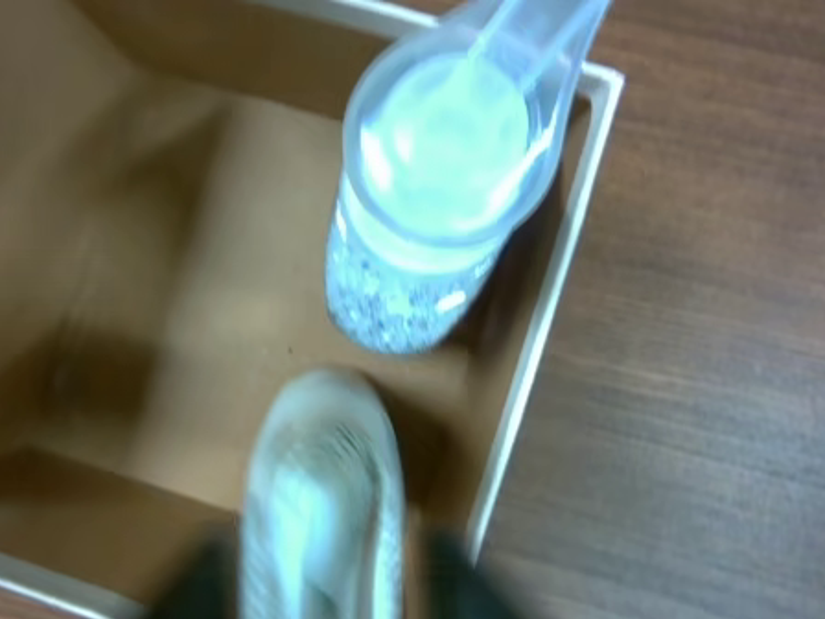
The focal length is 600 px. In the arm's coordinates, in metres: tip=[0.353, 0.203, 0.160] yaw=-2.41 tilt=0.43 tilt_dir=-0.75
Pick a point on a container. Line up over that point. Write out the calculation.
Container: pixel (98, 325)
Spot straight below the gripper: (362, 407)
Offset right in the picture ≈ -0.119 m
Offset up in the picture ≈ 0.035 m
Picture right, in the arm's axes = (cos(yaw), sin(yaw)) = (cos(-2.41), sin(-2.41)) = (-0.744, -0.668)
Picture up, in the arm's axes = (-sin(yaw), cos(yaw)) = (0.668, -0.744)
Move = offset right * picture right + offset up * picture up = -0.119 * (-0.744, -0.668) + 0.035 * (0.668, -0.744) = (0.112, 0.053) m
Goal = tip + move = (0.353, 0.203) + (0.112, 0.053) = (0.465, 0.256) m
Distance to move = sqrt(0.112^2 + 0.053^2) = 0.124 m
Lined up already (within 0.02 m)? 0.124 >= 0.02, so no
